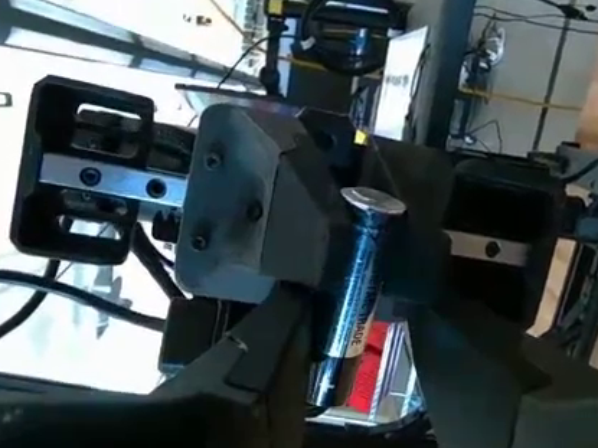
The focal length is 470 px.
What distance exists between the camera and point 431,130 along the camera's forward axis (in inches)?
33.80

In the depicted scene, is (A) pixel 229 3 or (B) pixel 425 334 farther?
(A) pixel 229 3

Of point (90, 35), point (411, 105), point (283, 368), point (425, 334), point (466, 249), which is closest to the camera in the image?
point (283, 368)

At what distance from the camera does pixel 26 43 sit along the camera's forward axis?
6.216 ft

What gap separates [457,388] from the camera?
0.250 ft

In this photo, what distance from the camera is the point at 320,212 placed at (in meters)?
0.097

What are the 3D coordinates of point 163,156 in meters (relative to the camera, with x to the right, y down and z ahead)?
(-0.050, -0.025, 0.175)

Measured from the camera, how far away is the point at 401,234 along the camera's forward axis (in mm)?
93

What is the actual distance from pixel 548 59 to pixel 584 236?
2.486 m

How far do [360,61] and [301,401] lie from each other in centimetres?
141.4

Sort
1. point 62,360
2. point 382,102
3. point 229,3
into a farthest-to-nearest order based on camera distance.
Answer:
point 229,3, point 62,360, point 382,102

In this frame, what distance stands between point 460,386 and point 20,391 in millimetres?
746

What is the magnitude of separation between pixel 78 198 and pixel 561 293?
660 millimetres

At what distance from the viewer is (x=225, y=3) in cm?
417.3

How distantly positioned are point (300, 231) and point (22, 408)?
7.1 centimetres

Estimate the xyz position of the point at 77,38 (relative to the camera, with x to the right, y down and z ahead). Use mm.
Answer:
(-1018, -856, 2159)

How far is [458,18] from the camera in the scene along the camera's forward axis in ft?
2.766

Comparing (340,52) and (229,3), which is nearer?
(340,52)

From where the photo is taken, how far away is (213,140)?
0.450ft

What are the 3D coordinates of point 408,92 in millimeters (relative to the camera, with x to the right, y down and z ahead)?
(226, -270, 945)

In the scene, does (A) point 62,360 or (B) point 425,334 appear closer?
(B) point 425,334

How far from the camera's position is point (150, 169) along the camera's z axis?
17.7 centimetres
